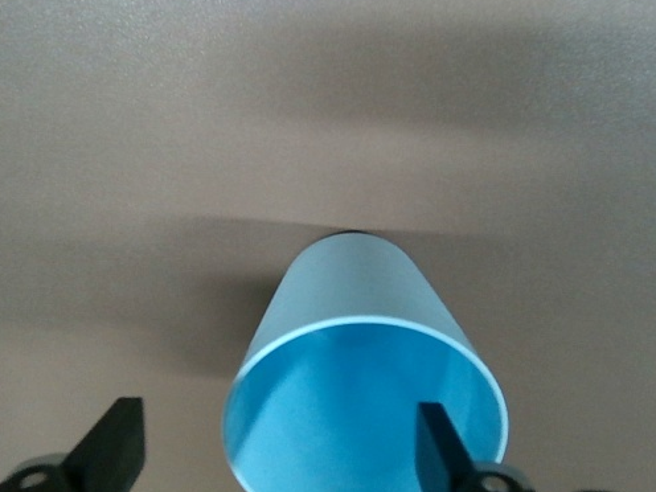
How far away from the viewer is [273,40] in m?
0.177

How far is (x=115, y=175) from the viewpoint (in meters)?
0.195

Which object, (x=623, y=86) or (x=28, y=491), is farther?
(x=623, y=86)

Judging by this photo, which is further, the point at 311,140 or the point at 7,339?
the point at 7,339

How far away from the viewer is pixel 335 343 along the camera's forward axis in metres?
0.227

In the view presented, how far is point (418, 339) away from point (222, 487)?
13.5cm

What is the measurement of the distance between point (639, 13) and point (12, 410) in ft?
1.015

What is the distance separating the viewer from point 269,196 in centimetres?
19.9

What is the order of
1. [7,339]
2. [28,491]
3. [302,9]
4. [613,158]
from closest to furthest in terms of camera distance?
[28,491], [302,9], [613,158], [7,339]

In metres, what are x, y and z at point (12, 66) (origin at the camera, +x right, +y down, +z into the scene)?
(-0.114, -0.065, 0.179)

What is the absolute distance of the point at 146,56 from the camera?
0.178m

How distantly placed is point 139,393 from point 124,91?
0.449 feet

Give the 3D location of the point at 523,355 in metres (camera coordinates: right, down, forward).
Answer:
(0.086, 0.048, 0.228)

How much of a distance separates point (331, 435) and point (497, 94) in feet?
0.445

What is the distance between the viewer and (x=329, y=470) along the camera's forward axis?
169mm

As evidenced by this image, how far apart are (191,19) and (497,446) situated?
16.5 cm

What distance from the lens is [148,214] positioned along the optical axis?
0.202m

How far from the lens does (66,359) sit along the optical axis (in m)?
0.230

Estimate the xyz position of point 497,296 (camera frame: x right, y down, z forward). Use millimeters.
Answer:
(71, 21, 217)

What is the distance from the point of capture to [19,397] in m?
0.238

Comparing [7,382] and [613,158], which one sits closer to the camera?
[613,158]

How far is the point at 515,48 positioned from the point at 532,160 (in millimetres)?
42

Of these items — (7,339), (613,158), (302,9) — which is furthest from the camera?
(7,339)
